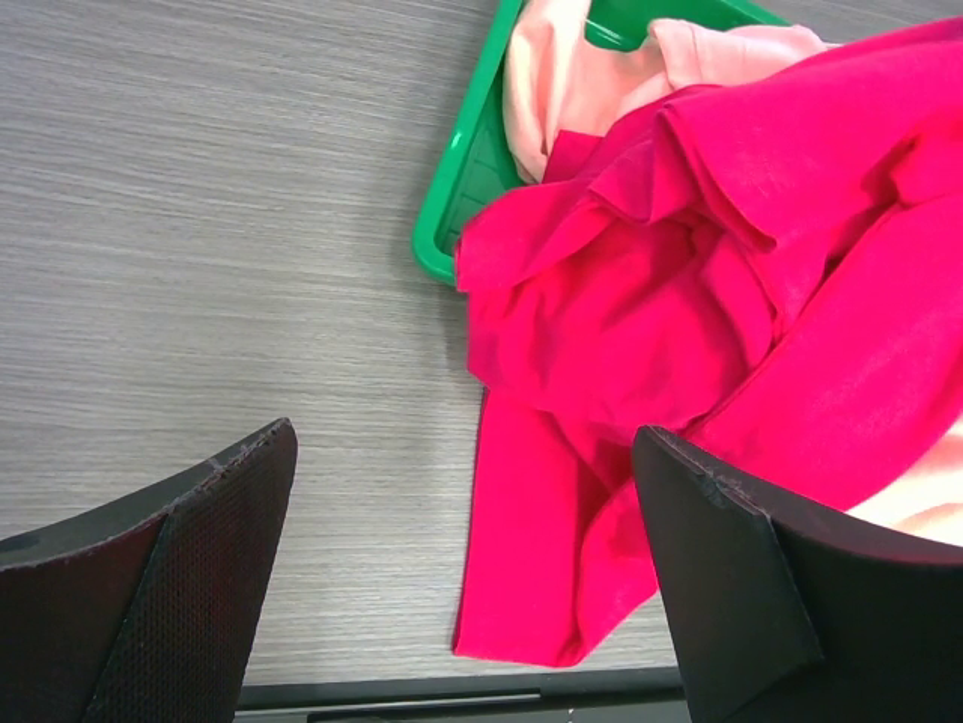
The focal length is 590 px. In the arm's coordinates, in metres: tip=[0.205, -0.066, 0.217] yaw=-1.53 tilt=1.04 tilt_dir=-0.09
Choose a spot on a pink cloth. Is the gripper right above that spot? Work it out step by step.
Pink cloth: pixel (727, 271)
Where the gripper would land: (394, 448)
Gap right in the image ≈ 0.114 m
Gap up in the image ≈ 0.067 m
Image right, in the arm's axes = (cos(yaw), sin(yaw)) = (cos(-1.53), sin(-1.53)) = (0.041, -0.999)
Image up, in the arm's axes = (-sin(yaw), cos(yaw)) = (0.999, 0.041)
Move = gap right × image right + gap up × image up = 0.114 × (0.041, -0.999) + 0.067 × (0.999, 0.041) = (0.072, -0.111) m
Goal = tip + move = (0.205, -0.066) + (0.072, -0.111) = (0.277, -0.177) m
Length of the move = √(0.072² + (-0.111)²) = 0.132 m
Lined up (within 0.02 m)? 0.132 ≥ 0.02, so no
